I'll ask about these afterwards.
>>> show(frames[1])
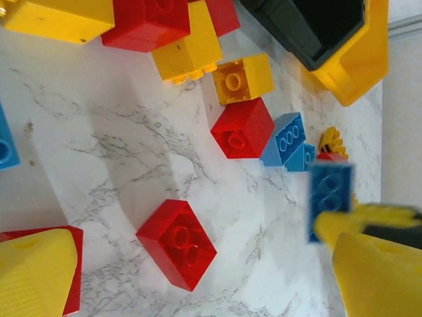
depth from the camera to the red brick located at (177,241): 179 mm
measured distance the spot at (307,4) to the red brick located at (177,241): 304 mm
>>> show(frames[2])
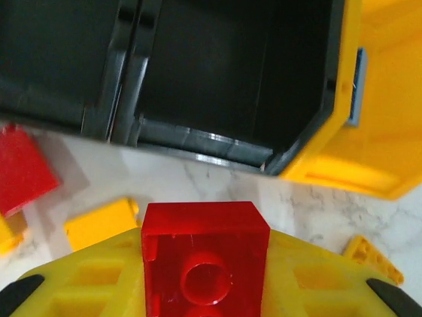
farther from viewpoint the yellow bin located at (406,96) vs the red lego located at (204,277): The yellow bin
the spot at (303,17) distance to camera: 202 mm
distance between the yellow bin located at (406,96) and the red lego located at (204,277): 257 mm
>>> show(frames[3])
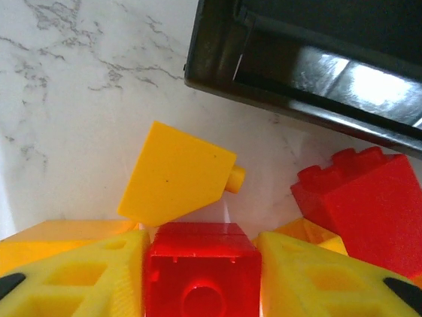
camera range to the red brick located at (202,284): 77 mm
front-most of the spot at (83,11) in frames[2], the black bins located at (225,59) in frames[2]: The spot at (83,11) in frames[2]
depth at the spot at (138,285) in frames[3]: 80 mm
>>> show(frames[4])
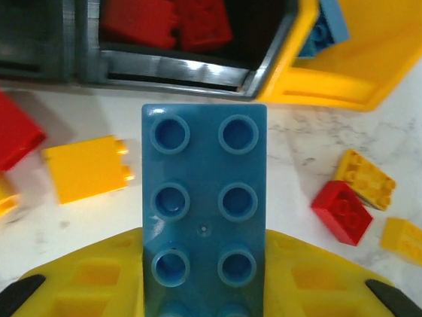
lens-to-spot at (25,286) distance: 60 mm
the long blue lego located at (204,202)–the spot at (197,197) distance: 2 mm
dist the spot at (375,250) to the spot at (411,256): 30 mm
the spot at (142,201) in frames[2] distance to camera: 211 mm
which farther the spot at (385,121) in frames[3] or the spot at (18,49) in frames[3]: The spot at (18,49) in frames[3]
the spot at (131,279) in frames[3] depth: 74 mm
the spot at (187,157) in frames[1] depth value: 214 mm
